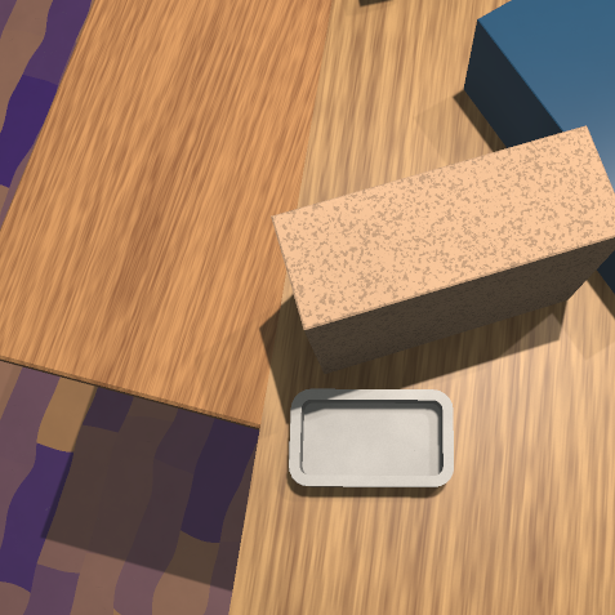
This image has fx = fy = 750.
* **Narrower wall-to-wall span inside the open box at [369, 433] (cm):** 3.9 centimeters
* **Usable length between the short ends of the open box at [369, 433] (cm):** 7.4 centimeters
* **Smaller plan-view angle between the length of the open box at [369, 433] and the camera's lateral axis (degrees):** 2 degrees
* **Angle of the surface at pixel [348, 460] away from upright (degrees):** 90 degrees
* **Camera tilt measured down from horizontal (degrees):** 75 degrees
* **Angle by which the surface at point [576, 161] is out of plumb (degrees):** 90 degrees
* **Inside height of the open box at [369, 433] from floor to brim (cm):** 1.4 centimeters
